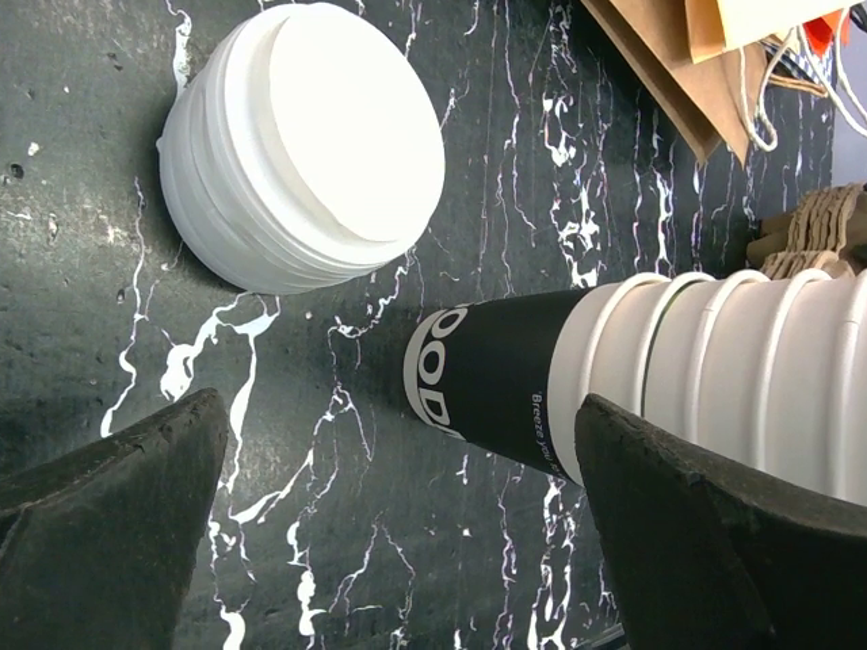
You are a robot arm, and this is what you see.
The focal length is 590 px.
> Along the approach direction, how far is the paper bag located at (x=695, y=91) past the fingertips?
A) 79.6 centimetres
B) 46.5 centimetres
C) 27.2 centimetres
C
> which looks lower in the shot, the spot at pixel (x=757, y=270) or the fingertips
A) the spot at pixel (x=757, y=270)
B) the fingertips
B
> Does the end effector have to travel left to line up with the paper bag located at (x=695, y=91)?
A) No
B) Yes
A
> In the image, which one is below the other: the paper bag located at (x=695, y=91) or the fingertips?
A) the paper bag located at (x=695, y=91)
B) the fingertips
B
